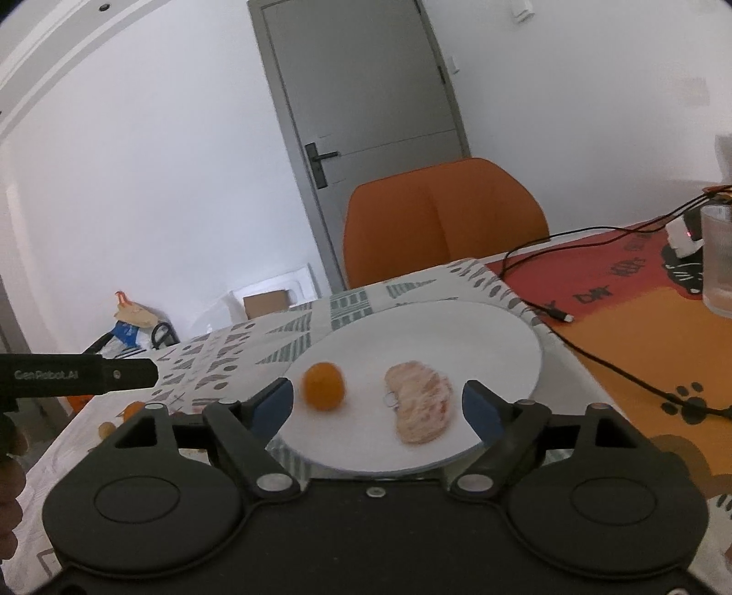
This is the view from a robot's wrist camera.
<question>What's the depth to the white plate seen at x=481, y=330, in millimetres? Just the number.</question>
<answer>281</answer>
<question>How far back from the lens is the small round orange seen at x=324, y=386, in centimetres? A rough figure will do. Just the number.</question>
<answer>24</answer>
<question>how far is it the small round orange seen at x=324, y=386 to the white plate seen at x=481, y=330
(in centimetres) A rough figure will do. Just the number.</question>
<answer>14</answer>
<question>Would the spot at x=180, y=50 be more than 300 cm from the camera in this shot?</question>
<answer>No.</answer>
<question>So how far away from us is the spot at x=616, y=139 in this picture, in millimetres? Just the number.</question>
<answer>618</answer>
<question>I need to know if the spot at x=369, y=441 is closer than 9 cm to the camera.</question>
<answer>No.</answer>
